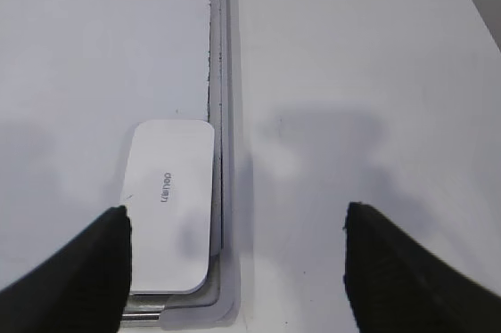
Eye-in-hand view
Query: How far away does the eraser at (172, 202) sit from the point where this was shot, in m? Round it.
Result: I'd say 0.29 m.
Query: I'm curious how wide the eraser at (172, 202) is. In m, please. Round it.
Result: It measures about 0.06 m.
